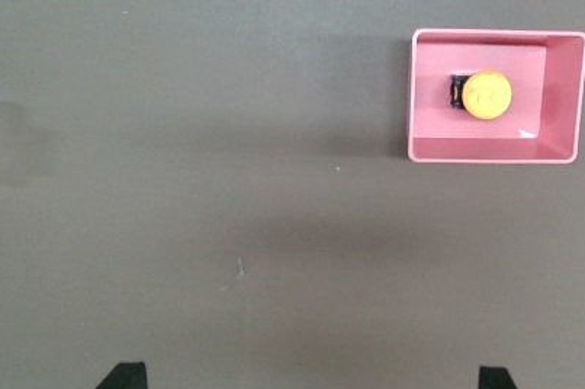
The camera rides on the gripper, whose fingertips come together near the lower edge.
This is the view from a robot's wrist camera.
Prompt: What's the sideways correction so the jaws line up with the pink bin at column 543, row 64?
[A] 0.19 m to the left [B] 0.19 m to the right
Response: B

Prompt: What's the sideways correction so the jaws line up with the yellow button at column 485, row 95?
[A] 0.12 m to the left [B] 0.12 m to the right
Response: B

Prompt: How far to go forward till I'm level with the pink bin at column 543, row 64?
[A] 0.77 m [B] 0.38 m [C] 1.55 m
Response: B

